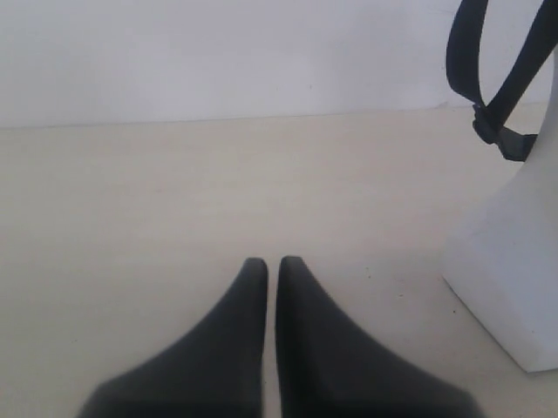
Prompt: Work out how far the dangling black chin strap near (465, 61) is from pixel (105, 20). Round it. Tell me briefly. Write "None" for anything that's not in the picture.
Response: Straight-line distance, the dangling black chin strap near (465, 61) to pixel (105, 20): 39 cm.

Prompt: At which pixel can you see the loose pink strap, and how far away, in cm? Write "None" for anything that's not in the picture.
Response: None

